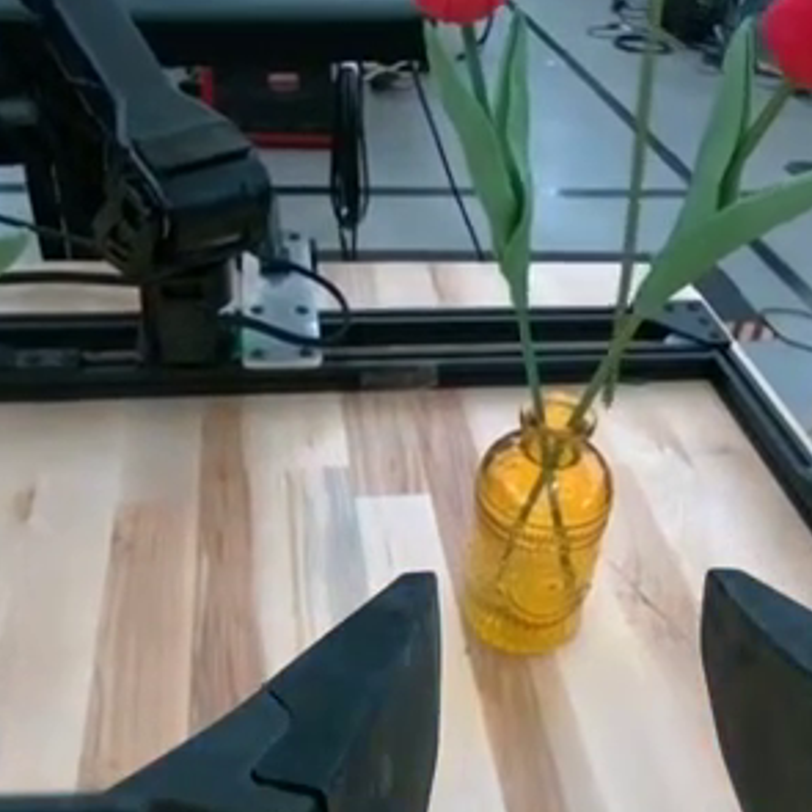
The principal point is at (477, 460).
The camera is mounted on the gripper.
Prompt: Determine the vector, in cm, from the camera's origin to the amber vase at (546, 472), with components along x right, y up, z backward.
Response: (2.6, -0.5, -40.9)

